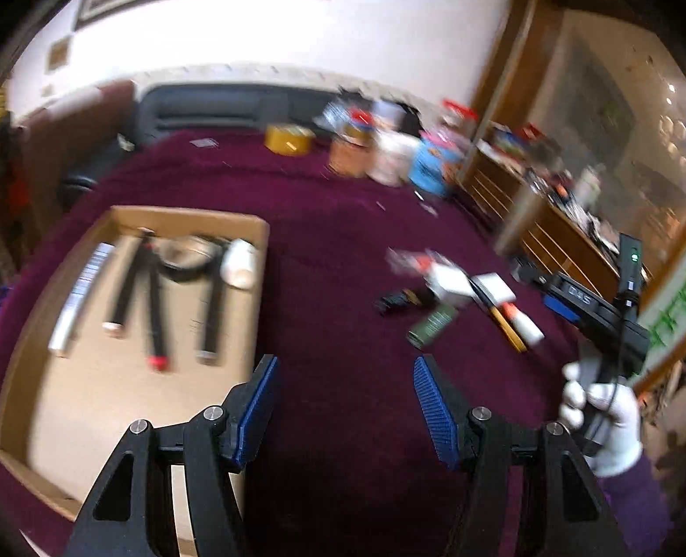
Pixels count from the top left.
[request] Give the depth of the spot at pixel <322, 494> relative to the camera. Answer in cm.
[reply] I'd estimate 13.2 centimetres.
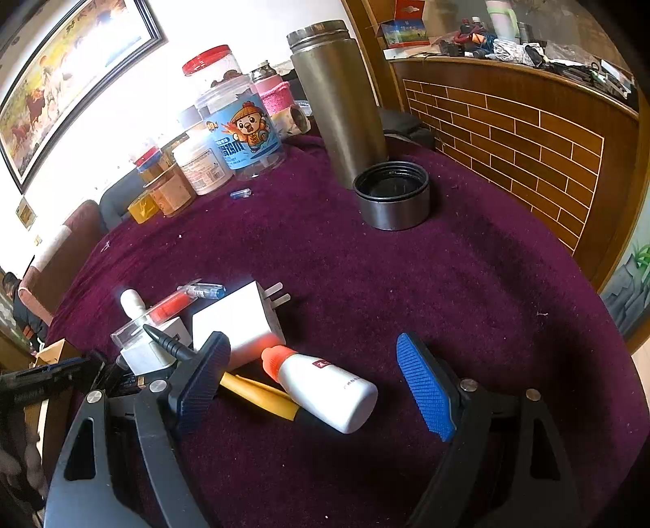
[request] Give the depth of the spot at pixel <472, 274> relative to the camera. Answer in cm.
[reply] I'd estimate 14.1 centimetres.
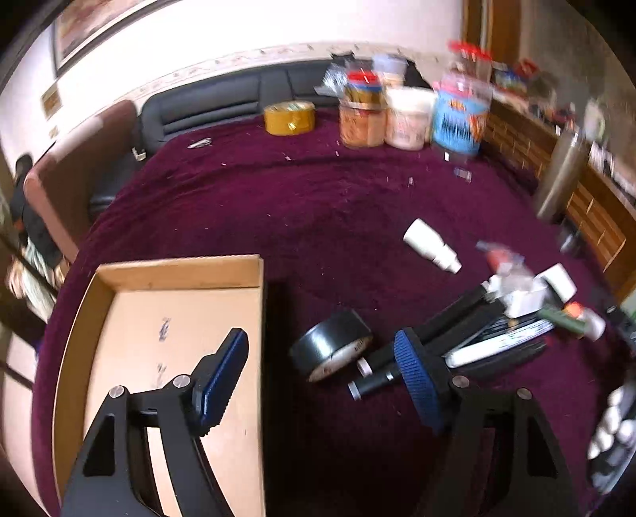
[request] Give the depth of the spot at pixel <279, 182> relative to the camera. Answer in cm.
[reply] I'd estimate 31.5 centimetres.
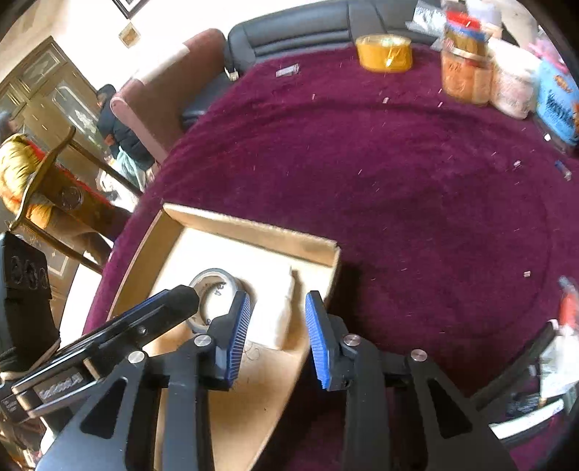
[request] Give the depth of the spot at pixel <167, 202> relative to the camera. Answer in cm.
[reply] I'd estimate 28.5 centimetres.
